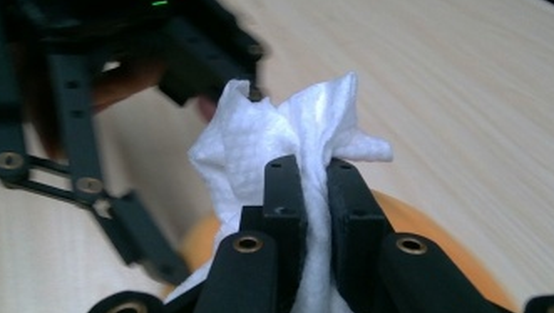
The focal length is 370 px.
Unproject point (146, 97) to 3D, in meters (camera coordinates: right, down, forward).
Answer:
(-0.106, -0.048, 0.294)

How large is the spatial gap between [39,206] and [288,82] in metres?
0.206

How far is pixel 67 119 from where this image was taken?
0.117 metres

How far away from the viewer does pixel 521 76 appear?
13.26 inches

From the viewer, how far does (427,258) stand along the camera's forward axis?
0.064 m

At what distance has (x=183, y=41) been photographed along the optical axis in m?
0.146

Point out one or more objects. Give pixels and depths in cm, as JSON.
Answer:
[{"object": "crumpled white tissue", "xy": [285, 136], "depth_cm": 10.5}]

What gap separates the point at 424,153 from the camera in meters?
0.269

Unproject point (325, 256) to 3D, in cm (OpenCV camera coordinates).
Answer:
(1.1, 2.2, 8.1)

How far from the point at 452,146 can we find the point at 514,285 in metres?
0.105

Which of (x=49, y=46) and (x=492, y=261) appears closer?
(x=49, y=46)

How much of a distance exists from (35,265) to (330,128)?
0.189m

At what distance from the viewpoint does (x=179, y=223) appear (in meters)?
0.222

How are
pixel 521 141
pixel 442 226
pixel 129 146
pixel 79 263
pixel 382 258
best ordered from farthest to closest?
pixel 521 141 > pixel 129 146 > pixel 442 226 > pixel 79 263 > pixel 382 258

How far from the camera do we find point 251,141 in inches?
4.12

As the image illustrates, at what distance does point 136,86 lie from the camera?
0.552ft

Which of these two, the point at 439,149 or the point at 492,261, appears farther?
the point at 439,149

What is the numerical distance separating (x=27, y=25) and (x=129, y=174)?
0.138 m
